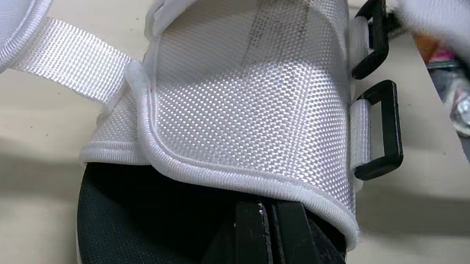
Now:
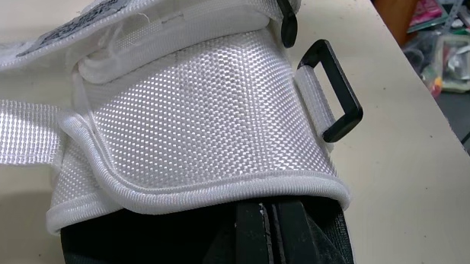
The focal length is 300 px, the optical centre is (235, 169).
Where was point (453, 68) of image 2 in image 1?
[462, 111]
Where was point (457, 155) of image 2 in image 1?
[462, 170]
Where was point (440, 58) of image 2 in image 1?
[451, 100]
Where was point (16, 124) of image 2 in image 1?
[90, 58]
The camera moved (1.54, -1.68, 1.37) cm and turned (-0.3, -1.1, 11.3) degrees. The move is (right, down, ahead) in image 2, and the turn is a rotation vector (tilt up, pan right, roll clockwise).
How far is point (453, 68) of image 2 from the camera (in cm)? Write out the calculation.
Same point in image 1: (462, 111)
Lens distortion: small
Without the rotation = (462, 111) rotated by (0.3, 1.1, -11.3) degrees = (455, 64)
Disparity in y = 64 − 68 = -4 px, too small to triangulate
Estimated depth ≈ 102.2 cm
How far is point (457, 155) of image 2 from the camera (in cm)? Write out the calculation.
Same point in image 1: (462, 170)
Lens distortion: small
Without the rotation = (462, 170) rotated by (0.3, 1.1, -11.3) degrees = (467, 123)
Disparity in y = 123 − 155 = -32 px
Pixels from centre = 123 − 169 = -46 px
Depth = (focal length × move down − pixels from centre × move ahead) ÷ disparity = (300 × (-1.68) − (-46) × 1.37) ÷ (-32) = (-504 − (-63.02)) ÷ (-32) = -440.98 ÷ (-32) = 13.8 cm
